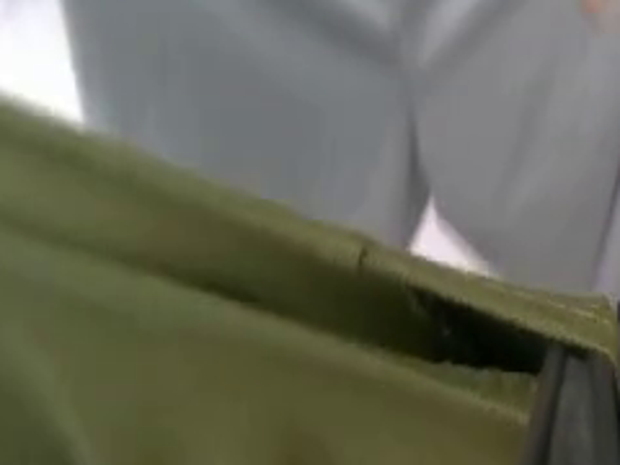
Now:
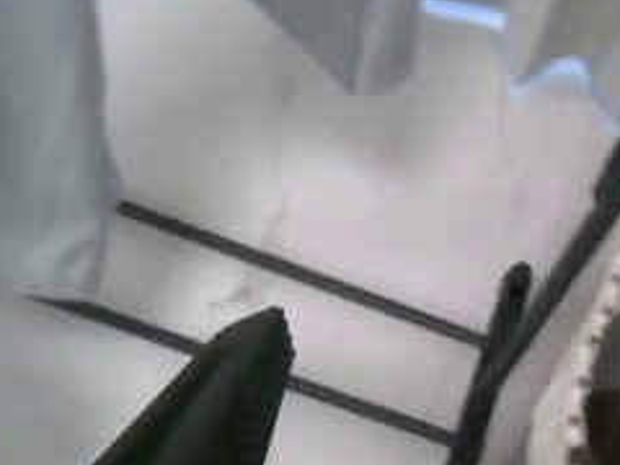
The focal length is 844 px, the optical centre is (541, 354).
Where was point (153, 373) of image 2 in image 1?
out of view
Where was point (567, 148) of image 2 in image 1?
out of view
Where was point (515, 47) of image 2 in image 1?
out of view
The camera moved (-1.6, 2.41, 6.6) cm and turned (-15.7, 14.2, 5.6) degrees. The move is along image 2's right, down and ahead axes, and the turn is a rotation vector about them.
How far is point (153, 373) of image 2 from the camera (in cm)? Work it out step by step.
Match in image 1: out of view, so can't triangulate
Estimated depth ≈ 97.2 cm
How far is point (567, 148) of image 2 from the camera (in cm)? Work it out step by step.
Match in image 1: out of view, so can't triangulate
Estimated depth ≈ 129.8 cm
